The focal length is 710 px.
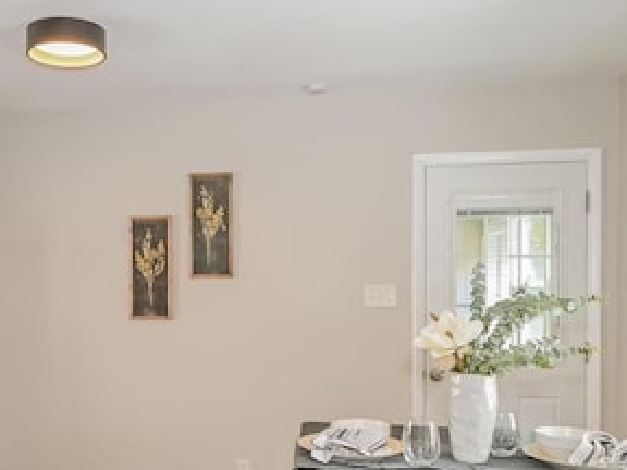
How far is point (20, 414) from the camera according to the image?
396cm

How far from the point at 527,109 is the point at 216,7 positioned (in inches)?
79.0

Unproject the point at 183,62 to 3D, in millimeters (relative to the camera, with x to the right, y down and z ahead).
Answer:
(-617, -813, 3309)

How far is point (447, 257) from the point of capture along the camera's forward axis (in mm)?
4023

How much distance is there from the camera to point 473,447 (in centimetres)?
211

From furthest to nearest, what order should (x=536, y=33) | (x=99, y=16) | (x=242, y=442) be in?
(x=242, y=442)
(x=536, y=33)
(x=99, y=16)

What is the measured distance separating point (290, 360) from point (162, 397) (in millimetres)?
777

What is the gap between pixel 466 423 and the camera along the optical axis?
211 cm

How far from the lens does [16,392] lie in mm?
3970

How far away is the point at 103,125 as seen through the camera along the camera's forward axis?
4.07 metres

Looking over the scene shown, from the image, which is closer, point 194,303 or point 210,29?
point 210,29

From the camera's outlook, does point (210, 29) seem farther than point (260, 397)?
No

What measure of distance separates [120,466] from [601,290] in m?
2.77

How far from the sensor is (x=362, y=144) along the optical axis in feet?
13.3

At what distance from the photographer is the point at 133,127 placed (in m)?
4.07

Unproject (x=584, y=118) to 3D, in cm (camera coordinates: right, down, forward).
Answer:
(136, -59, 403)

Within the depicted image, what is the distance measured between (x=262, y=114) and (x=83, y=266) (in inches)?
54.0

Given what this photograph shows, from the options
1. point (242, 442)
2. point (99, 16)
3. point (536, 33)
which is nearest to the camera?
point (99, 16)

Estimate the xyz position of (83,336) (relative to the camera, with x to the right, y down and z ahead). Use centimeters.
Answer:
(-136, 60, 400)

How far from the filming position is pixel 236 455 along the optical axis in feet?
13.0

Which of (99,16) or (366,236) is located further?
(366,236)

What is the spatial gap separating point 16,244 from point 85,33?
1.85m

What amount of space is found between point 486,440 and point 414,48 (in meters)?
1.87
